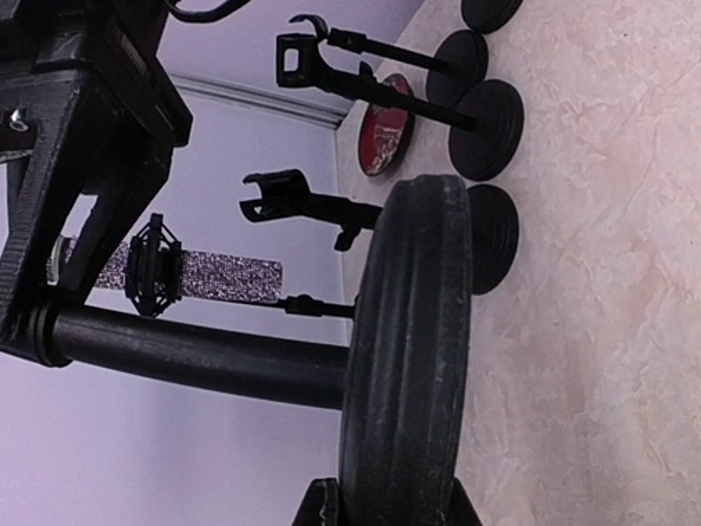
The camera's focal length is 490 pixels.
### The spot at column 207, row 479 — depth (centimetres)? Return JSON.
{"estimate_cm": 60.6}

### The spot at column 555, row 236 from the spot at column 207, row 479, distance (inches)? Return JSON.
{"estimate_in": 21.0}

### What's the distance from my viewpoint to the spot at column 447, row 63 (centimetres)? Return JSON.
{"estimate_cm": 55.4}

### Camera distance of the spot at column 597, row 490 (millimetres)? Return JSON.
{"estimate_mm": 305}

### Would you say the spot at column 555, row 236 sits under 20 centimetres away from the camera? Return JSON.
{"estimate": false}

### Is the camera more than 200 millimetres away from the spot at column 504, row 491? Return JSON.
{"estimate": true}

